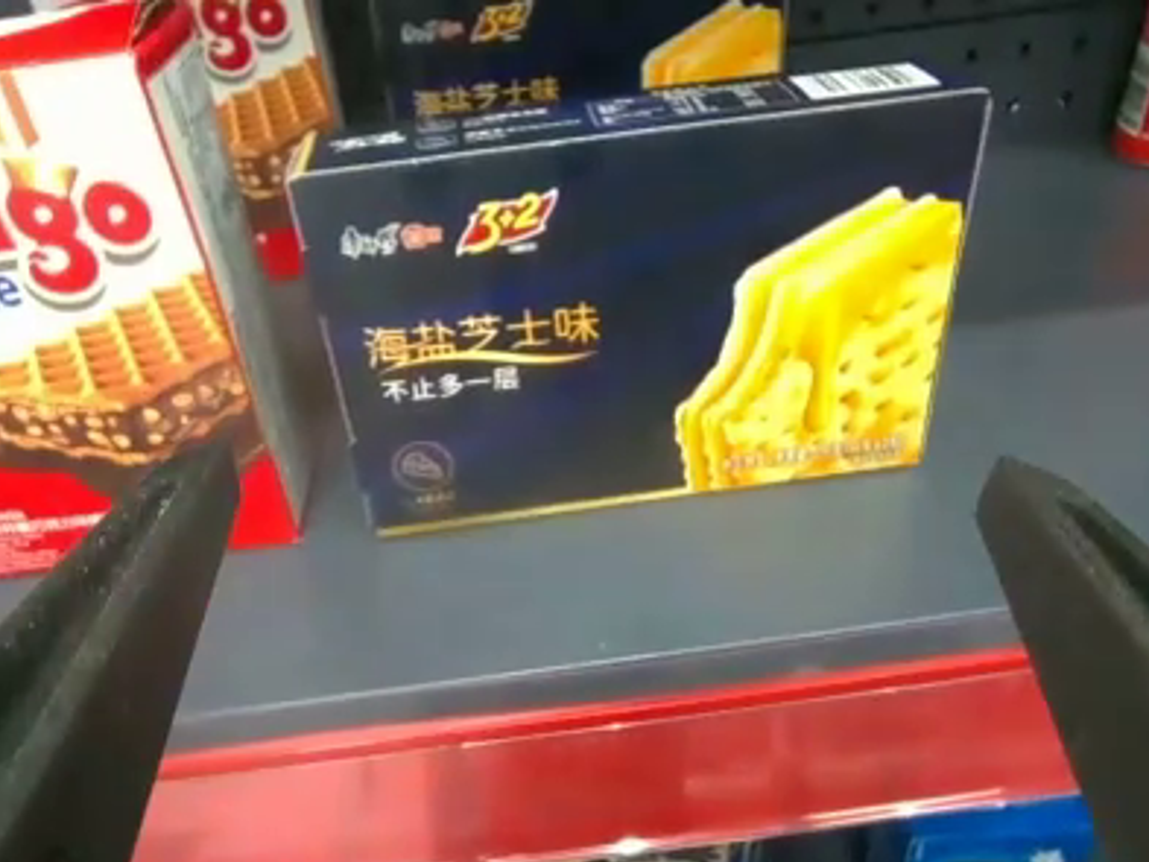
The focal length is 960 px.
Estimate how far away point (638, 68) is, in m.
0.366
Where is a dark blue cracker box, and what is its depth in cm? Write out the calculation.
Position in the image: (653, 308)
Endpoints: (325, 340), (960, 255)
Size in pixels = √((960 - 325)² + (340 - 255)²) = 641 px
Real size ≈ 14.8 cm
Depth = focal length · real size / size in pixels = 960 · 14.8 / 641 = 22.2 cm
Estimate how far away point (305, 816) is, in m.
0.218
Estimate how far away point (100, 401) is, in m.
0.215
